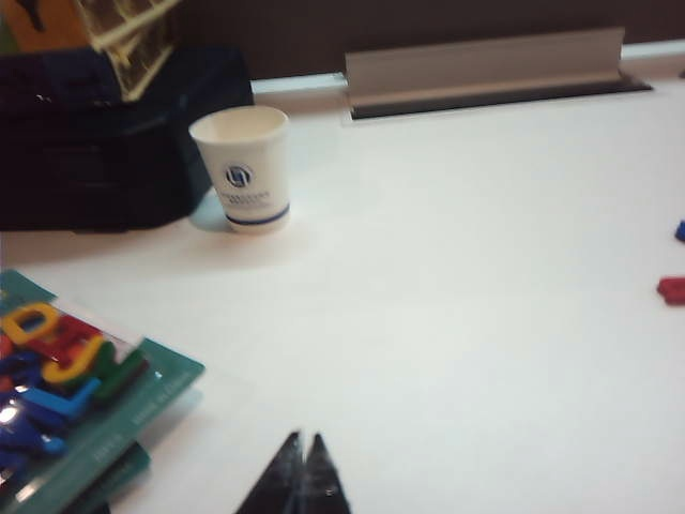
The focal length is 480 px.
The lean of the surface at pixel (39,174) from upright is 0 deg.
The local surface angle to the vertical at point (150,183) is 2 deg.
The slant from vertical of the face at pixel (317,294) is 90 deg.
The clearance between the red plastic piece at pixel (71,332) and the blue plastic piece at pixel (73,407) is 0.7 in.
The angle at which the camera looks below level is 36 deg.
